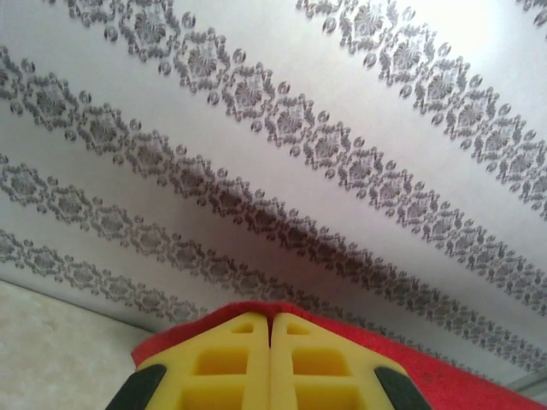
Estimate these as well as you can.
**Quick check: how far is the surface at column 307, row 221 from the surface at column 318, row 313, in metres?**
0.23 metres

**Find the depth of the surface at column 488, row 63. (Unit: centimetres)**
37 centimetres

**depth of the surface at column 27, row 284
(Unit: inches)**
22 inches

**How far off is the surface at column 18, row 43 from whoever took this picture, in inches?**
13 inches

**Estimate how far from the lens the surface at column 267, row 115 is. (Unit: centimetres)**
40 centimetres

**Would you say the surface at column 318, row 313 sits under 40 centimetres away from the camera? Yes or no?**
no

